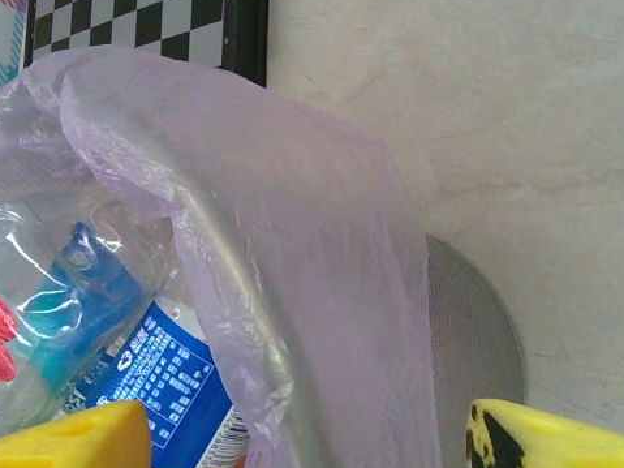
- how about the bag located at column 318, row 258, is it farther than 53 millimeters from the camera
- Yep.
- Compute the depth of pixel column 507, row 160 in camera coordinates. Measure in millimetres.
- It's about 348 millimeters away.
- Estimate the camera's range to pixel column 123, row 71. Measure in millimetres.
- I'd say 128 millimeters.
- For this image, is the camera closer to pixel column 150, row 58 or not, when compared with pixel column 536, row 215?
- Yep.
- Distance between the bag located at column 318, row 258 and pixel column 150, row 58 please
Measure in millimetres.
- Straight line: 71 millimeters.
